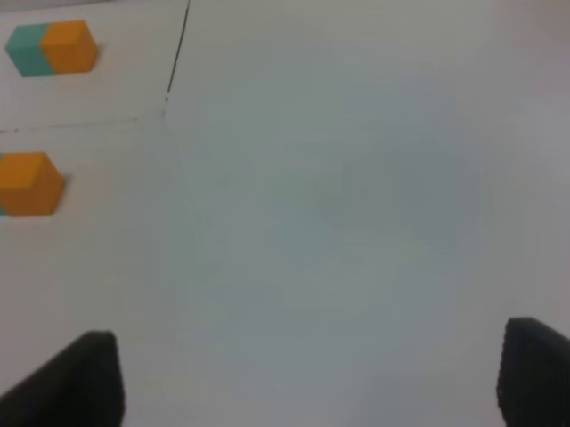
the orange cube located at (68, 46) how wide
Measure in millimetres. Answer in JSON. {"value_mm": 58}
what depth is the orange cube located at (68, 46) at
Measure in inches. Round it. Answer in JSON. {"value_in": 22}
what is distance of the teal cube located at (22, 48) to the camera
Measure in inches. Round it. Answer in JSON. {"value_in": 23}
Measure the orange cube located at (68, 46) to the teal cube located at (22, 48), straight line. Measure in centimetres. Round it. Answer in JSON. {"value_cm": 5}
